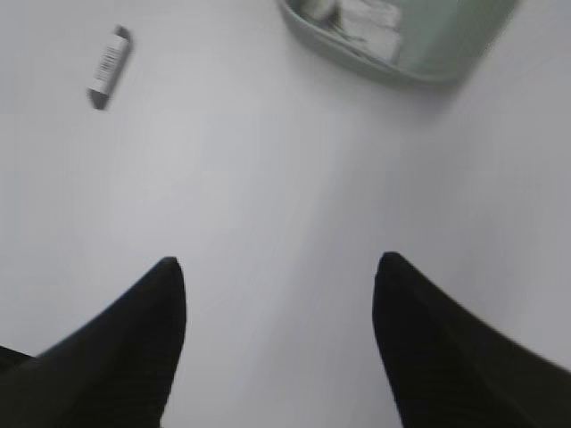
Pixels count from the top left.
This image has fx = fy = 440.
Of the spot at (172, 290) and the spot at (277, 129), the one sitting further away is the spot at (277, 129).
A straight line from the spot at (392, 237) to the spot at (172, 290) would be 28.0 cm long.
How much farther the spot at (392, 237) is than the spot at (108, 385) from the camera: 29.1 cm.
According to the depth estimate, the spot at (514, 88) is 35.2 cm from the camera.
